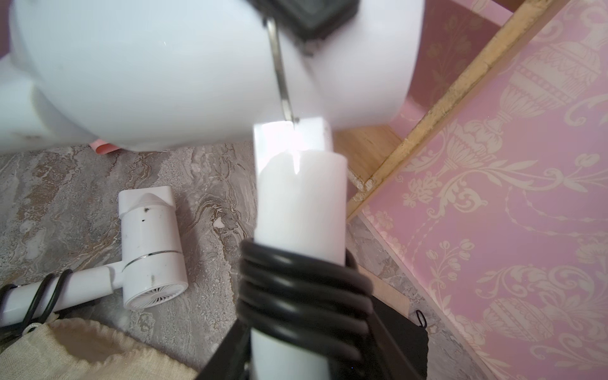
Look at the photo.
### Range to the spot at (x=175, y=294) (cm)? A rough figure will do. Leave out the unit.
29

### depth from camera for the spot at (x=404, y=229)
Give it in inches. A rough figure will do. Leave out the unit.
20

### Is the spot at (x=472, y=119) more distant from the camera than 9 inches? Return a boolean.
True

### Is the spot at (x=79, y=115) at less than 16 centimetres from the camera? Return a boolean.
True

